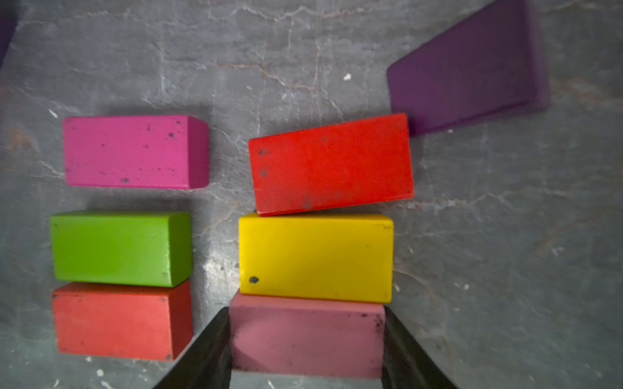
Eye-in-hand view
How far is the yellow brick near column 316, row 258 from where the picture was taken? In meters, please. Looks like 0.084 meters.
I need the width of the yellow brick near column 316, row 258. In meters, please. 0.031 meters wide.
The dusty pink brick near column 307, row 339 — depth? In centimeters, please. About 8.4 centimeters from the camera.
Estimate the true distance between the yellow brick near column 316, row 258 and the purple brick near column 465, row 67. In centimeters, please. My estimate is 7.8 centimeters.
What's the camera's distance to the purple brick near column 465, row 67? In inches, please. Approximately 2.7 inches.
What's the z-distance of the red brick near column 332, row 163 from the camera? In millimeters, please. Around 82 millimeters.
